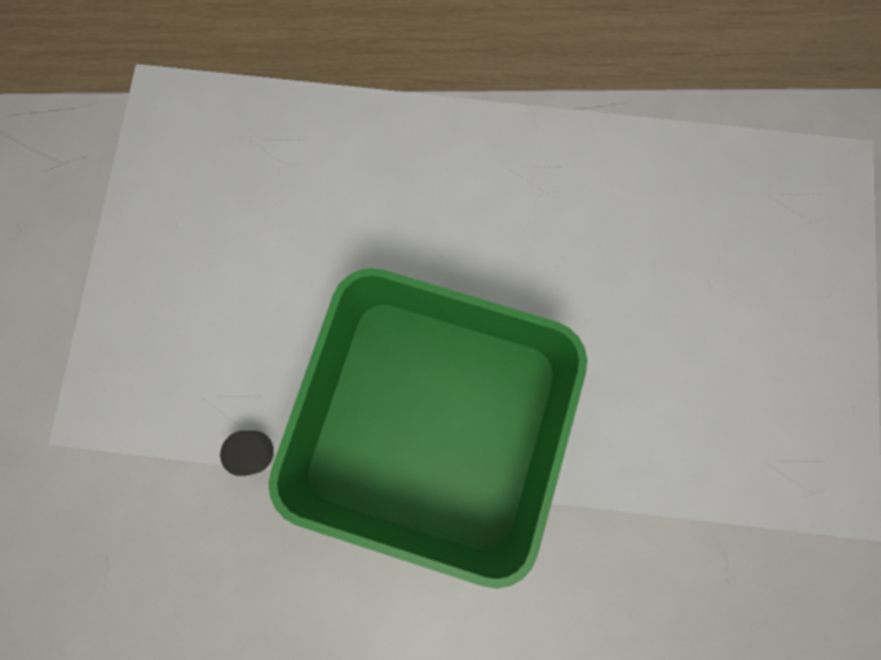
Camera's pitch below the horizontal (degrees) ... 80 deg
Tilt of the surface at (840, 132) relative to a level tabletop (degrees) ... 4 deg
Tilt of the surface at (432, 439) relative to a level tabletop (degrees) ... 0 deg
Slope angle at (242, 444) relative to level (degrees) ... 0 deg
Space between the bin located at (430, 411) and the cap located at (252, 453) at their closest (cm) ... 1.7 centimetres
